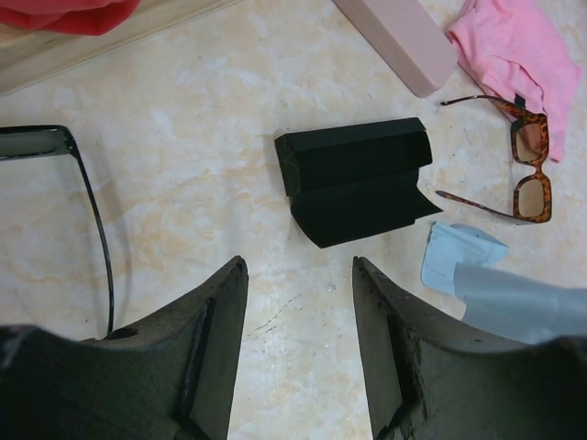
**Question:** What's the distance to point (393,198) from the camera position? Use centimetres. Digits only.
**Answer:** 36.7

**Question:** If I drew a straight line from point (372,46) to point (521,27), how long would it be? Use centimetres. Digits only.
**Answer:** 26.3

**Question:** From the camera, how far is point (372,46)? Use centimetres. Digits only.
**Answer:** 39.1

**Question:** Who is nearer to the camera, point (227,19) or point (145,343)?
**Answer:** point (145,343)

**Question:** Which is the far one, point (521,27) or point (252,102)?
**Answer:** point (521,27)

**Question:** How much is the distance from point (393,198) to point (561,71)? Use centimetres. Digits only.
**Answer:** 39.3

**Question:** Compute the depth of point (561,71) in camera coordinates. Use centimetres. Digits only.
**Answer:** 53.0

